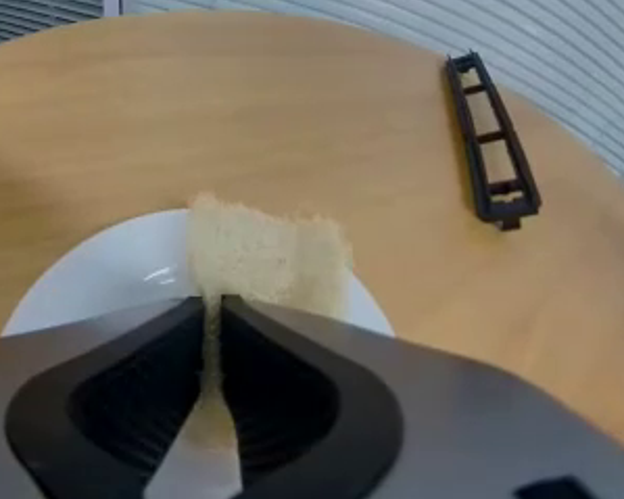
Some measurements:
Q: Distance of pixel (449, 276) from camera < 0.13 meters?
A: nope
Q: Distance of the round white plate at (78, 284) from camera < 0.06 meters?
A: nope
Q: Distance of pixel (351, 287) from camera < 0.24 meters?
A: yep
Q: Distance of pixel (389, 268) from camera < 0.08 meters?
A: nope
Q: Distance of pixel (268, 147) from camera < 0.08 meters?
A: nope
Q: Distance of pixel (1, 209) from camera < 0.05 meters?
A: nope
